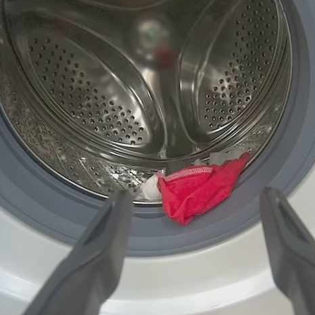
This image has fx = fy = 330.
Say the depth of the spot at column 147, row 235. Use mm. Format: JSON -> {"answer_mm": 349}
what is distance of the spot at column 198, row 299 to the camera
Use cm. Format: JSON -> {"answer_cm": 37.5}
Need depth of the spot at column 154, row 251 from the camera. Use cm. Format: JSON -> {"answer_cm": 34.9}
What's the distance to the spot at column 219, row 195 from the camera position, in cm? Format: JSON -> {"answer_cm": 35.4}
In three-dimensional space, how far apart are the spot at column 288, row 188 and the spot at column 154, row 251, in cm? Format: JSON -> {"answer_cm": 15.3}
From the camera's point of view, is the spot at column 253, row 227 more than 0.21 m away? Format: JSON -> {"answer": true}
